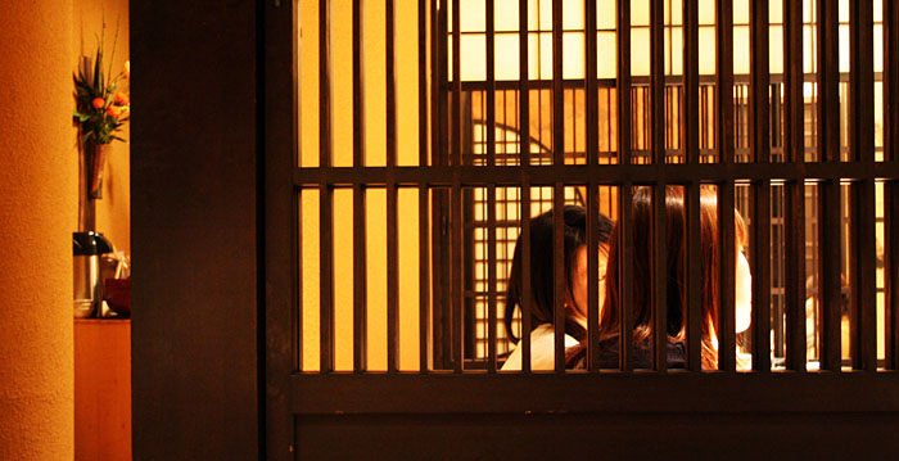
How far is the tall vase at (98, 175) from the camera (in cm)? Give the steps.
Edges: (99, 143), (93, 199)
Actual span ~ 26.3 cm
Apparent span = sqrt((99 - 93)**2 + (199 - 143)**2) = 56 px
Focal length ~ 790 px
Depth = focal length * actual span / apparent span = 790 * 26.3 / 56 = 371.0 cm
